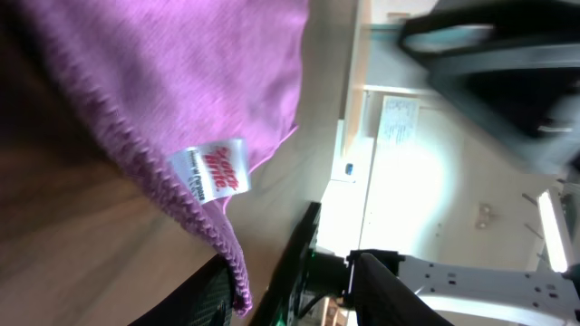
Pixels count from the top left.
Q1. Is nudging the white tag at 210,164 to the left in the camera frame the way to close the gap between it and the gripper?
A1. No.

Q2. If this picture were projected onto a translucent screen, which side would the purple cloth at 176,71 be on for someone watching from behind it: right or left?
A2. Right.

